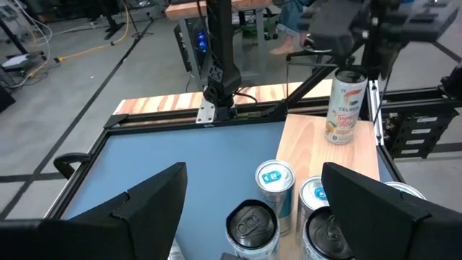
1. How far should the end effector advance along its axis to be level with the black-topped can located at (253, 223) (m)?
0.099 m
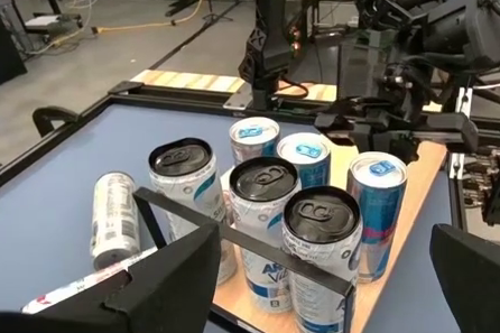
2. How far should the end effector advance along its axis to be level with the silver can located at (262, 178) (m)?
0.183 m
